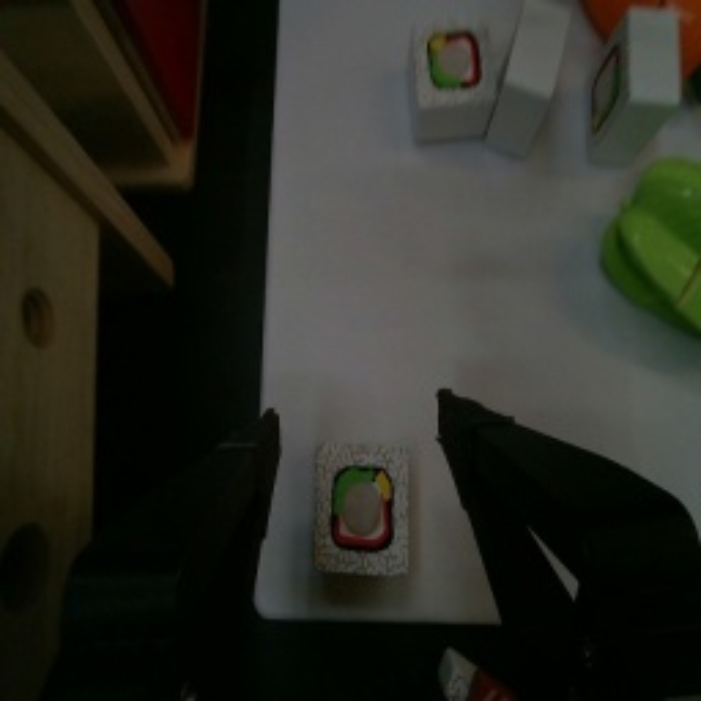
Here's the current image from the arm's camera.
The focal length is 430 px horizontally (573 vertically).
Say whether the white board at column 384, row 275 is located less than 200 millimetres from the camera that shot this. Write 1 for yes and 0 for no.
0
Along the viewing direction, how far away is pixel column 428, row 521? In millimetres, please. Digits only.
238
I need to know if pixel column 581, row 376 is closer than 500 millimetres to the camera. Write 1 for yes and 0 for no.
1
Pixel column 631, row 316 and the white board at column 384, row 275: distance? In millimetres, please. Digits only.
152
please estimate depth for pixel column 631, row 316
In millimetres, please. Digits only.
260
